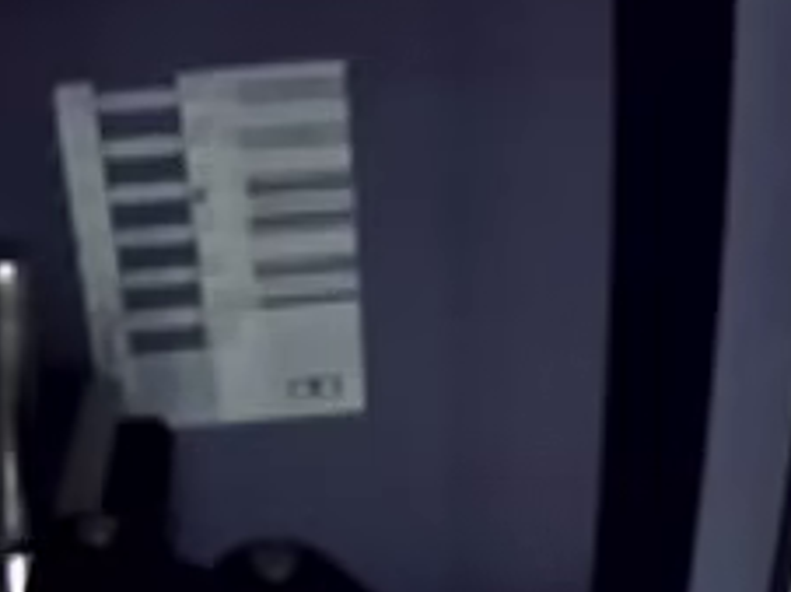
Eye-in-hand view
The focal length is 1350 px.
estimated width of the white label = 35 mm.
